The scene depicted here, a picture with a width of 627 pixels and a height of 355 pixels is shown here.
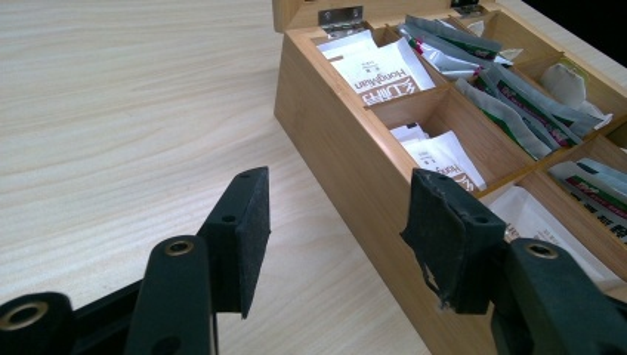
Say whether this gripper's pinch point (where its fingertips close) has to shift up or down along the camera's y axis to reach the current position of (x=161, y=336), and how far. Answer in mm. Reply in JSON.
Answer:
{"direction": "down", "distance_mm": 16}

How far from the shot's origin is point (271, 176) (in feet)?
0.750

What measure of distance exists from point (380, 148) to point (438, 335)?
0.102 meters

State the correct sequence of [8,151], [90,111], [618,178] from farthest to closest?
[90,111] → [8,151] → [618,178]

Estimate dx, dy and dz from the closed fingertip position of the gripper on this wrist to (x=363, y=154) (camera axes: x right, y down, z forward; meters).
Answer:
(0.017, -0.020, 0.062)

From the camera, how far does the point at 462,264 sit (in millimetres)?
73

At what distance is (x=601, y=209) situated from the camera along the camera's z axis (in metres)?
0.166

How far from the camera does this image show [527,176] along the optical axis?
7.04 inches

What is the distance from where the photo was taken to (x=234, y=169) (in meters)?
0.227

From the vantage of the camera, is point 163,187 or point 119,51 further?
point 119,51

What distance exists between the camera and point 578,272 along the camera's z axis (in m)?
0.061

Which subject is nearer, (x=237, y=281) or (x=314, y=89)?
(x=237, y=281)

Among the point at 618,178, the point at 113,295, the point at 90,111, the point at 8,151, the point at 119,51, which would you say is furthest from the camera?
the point at 119,51

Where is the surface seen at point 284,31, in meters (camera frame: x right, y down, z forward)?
(-0.019, -0.095, 0.209)

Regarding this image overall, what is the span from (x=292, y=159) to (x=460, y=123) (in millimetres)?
118

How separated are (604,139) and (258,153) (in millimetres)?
229

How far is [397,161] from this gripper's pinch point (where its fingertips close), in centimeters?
5.5

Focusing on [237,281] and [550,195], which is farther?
[550,195]

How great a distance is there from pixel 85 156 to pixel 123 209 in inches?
2.04

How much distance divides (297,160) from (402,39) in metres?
0.113

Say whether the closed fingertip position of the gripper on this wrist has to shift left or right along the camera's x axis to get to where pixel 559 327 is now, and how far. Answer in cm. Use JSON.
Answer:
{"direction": "right", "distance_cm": 2.8}

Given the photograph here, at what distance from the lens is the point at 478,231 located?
0.231ft

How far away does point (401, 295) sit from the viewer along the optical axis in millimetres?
185

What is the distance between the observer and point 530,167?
6.83 inches

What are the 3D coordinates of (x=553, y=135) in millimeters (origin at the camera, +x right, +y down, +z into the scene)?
(145, -26, 193)

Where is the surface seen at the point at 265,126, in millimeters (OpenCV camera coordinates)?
(-38, -41, 256)

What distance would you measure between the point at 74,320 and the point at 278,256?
141 millimetres
